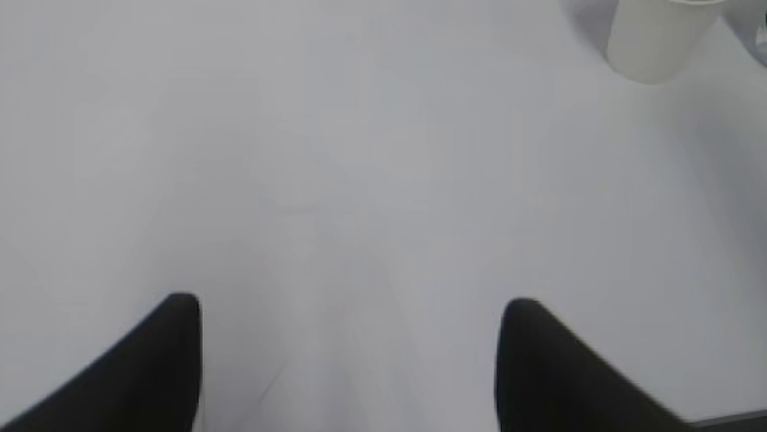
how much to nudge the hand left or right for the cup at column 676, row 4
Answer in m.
Close to 0.199 m right.
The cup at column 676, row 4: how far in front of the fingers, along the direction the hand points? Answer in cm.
I'd say 30.7 cm.
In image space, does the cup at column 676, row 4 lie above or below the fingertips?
In the camera image, the cup at column 676, row 4 is above the fingertips.
